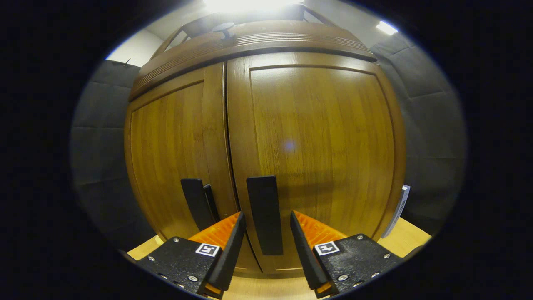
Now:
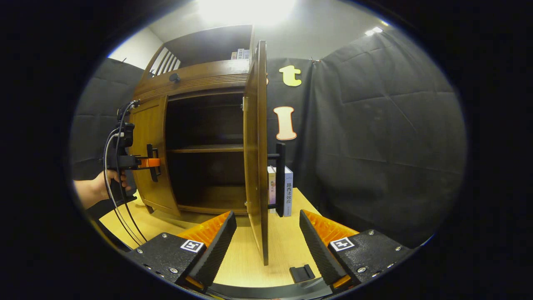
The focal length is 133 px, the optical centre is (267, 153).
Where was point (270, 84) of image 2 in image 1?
hidden
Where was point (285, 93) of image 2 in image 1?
hidden
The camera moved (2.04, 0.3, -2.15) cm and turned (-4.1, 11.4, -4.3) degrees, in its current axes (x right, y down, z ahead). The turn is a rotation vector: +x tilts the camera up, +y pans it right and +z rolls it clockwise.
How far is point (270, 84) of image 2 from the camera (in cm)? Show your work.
Match in image 1: hidden, so can't triangulate
Estimated depth ≈ 108.2 cm
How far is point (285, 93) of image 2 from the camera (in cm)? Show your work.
Match in image 1: hidden, so can't triangulate
Estimated depth ≈ 108.8 cm
